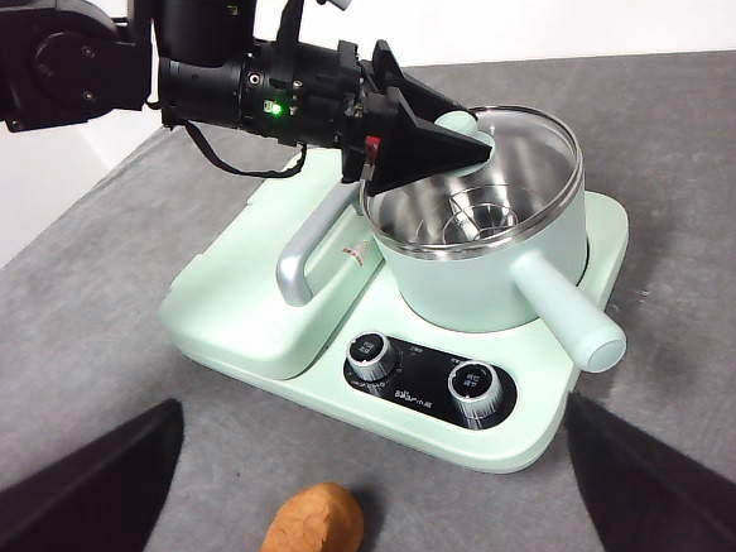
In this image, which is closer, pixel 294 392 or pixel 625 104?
pixel 294 392

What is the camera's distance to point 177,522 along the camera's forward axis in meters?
0.459

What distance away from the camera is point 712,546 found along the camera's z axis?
0.249 ft

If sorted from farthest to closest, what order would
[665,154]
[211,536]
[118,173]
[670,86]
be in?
[118,173] → [670,86] → [665,154] → [211,536]

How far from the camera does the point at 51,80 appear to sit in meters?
0.294

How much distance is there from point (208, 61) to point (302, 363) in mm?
231

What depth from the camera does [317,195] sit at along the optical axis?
554 millimetres

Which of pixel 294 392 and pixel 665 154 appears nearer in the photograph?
pixel 294 392

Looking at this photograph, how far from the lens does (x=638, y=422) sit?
0.394 metres

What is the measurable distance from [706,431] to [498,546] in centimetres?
15.7

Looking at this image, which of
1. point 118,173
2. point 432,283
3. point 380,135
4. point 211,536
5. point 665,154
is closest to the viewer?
point 380,135

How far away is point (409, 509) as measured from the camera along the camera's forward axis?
0.405 metres

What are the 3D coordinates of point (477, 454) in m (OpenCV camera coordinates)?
(0.070, 0.113, 0.360)

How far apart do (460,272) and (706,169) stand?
12.49 inches

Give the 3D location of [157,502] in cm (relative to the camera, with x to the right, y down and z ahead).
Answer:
(-4.1, 4.4, 11.1)

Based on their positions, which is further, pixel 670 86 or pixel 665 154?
pixel 670 86

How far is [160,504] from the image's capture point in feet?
0.372

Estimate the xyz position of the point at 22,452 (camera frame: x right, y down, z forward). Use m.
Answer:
(-0.343, 0.176, 0.570)

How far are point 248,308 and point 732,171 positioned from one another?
1.490 ft

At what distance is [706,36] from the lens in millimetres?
649

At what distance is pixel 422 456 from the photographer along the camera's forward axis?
16.91 inches

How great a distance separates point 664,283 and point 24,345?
699 millimetres

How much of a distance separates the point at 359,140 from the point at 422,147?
0.136ft
